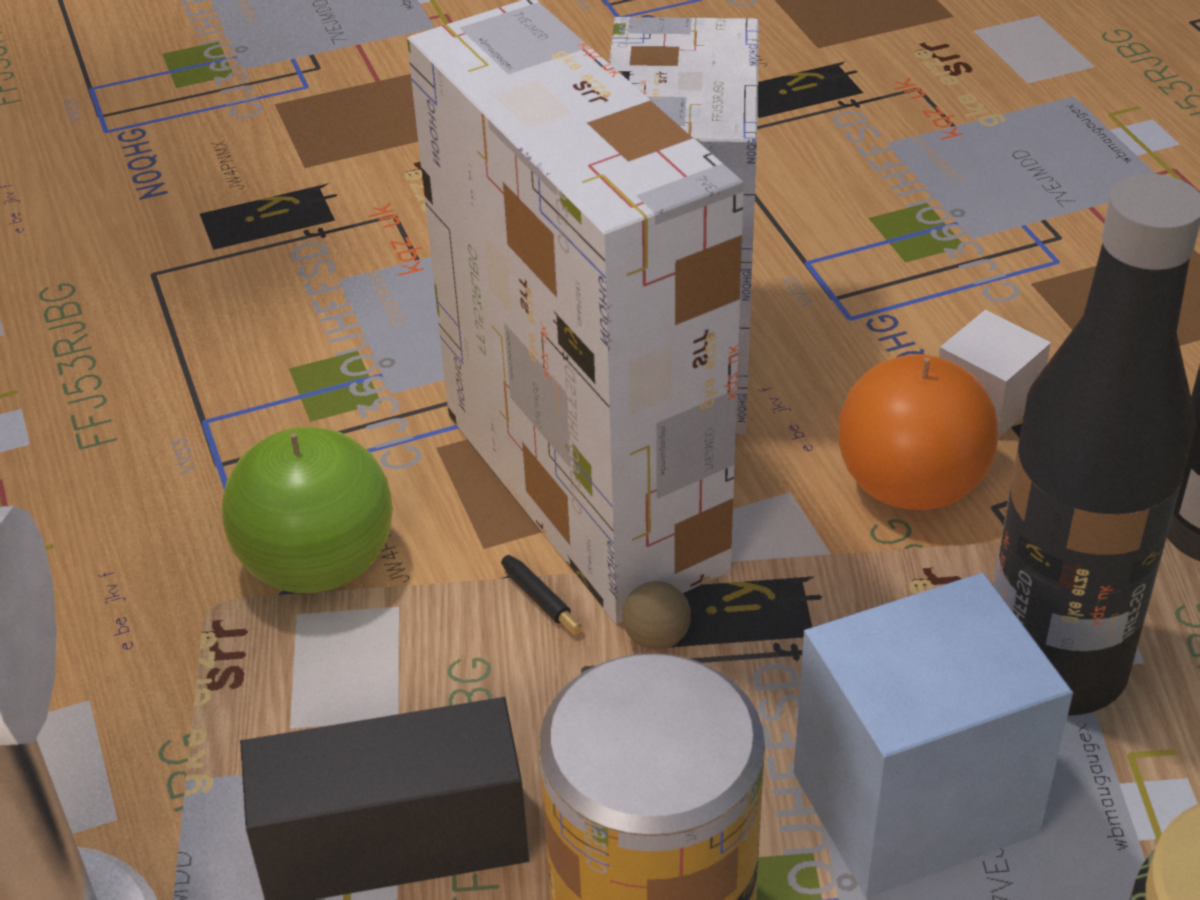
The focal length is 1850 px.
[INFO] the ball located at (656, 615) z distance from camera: 0.754 m
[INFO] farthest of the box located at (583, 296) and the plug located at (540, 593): the plug
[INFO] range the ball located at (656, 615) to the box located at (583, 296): 0.147 m
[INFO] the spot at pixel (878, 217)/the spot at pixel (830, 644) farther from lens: the spot at pixel (878, 217)
